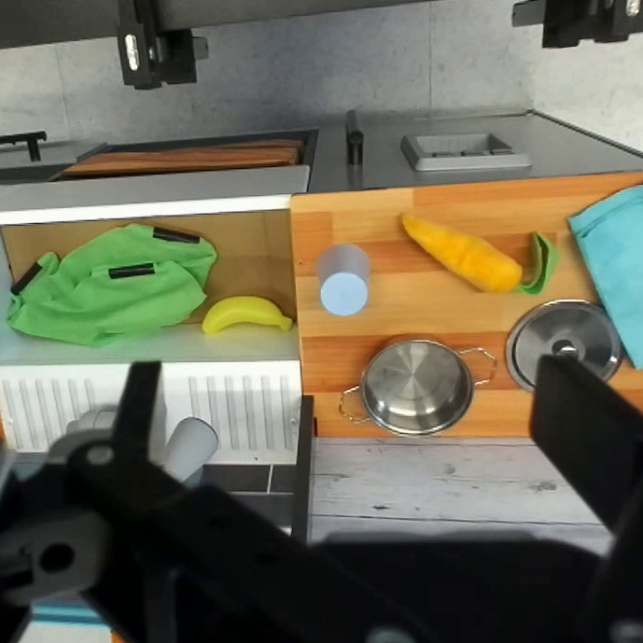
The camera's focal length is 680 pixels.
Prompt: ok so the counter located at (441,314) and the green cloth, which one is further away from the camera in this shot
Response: The green cloth.

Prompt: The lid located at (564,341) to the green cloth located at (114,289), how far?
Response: ~44.9 cm.

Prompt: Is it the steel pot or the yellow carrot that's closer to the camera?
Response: The yellow carrot.

